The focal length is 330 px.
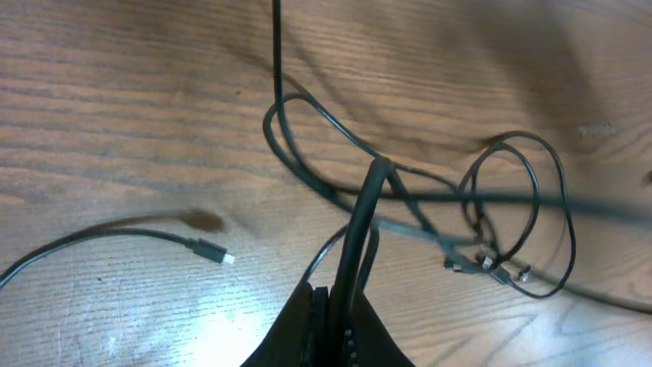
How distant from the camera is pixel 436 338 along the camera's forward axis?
34.0cm

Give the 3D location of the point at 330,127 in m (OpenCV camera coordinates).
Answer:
(0.002, -0.046, 0.275)

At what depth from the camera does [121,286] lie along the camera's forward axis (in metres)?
0.220

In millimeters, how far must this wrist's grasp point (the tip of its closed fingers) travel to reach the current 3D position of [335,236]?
189

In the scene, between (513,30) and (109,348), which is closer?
(109,348)

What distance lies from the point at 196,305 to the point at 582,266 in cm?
48.0

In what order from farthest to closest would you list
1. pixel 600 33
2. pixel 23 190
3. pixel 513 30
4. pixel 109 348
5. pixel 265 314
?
pixel 600 33
pixel 513 30
pixel 265 314
pixel 109 348
pixel 23 190

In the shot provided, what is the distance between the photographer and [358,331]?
66 mm

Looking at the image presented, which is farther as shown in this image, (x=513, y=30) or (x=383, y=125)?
(x=513, y=30)

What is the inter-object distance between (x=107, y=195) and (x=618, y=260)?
631mm

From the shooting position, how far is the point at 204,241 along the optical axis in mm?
240

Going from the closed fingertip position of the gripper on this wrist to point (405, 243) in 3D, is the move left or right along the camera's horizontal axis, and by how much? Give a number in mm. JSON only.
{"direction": "right", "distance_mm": 75}

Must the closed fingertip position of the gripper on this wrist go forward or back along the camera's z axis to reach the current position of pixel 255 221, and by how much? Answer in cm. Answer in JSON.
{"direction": "forward", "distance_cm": 15.9}

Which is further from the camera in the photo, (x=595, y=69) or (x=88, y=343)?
(x=595, y=69)

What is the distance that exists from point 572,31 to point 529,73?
0.097 meters

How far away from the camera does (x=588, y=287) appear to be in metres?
0.448

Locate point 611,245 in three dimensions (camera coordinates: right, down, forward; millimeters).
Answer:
(402, 87, 465)

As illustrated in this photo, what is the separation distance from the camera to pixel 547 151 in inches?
15.51

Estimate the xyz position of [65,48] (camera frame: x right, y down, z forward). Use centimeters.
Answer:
(-16.0, -8.3, 20.0)

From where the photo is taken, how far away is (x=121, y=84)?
213mm

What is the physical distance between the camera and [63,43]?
19.9cm

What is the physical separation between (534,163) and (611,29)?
0.229m

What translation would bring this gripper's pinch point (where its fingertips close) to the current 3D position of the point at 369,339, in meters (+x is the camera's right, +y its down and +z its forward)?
(0.009, -0.004, -0.032)

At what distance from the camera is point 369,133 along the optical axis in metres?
0.291

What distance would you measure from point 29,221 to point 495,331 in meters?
0.438

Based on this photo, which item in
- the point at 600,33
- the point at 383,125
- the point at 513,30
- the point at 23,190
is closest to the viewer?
the point at 23,190

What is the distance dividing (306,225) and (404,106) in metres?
0.142
